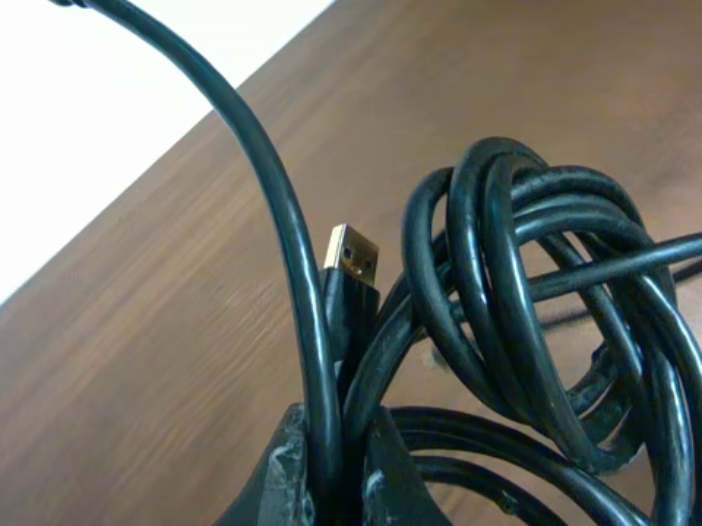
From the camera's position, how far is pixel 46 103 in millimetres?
395

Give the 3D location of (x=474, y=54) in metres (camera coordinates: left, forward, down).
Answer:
(-0.124, 0.477, -0.210)

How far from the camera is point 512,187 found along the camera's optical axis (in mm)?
94

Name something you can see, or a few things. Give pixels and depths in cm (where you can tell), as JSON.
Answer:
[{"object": "cables", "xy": [537, 338]}, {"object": "plug", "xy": [350, 260], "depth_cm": 10.8}]

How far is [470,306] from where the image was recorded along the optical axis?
0.275 feet

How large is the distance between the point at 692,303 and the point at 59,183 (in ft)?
1.704

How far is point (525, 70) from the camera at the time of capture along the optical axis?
45.0 centimetres

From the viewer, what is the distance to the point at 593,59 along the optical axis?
17.32 inches

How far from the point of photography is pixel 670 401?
104 mm

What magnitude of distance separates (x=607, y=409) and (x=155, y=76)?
1.569 ft

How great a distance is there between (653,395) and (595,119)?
0.363 metres

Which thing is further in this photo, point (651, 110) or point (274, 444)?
point (651, 110)

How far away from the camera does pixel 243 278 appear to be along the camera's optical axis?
1.308 feet

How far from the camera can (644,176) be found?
366mm

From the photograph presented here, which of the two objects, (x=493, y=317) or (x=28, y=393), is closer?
(x=493, y=317)

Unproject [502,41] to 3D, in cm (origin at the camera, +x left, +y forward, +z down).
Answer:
(-15.3, 47.9, -22.4)

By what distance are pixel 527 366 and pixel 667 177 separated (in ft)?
1.184
